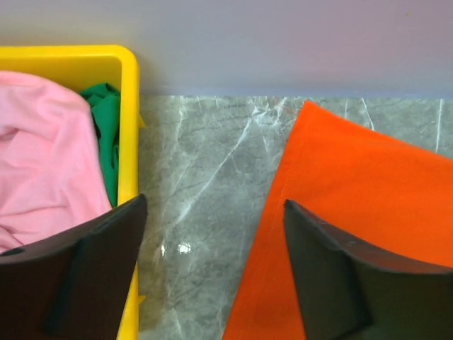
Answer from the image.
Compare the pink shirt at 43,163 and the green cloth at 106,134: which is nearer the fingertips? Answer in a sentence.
Of the green cloth at 106,134 and the pink shirt at 43,163, the fingertips are closer to the green cloth.
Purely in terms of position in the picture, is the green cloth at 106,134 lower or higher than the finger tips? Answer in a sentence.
The green cloth at 106,134 is higher in the picture.
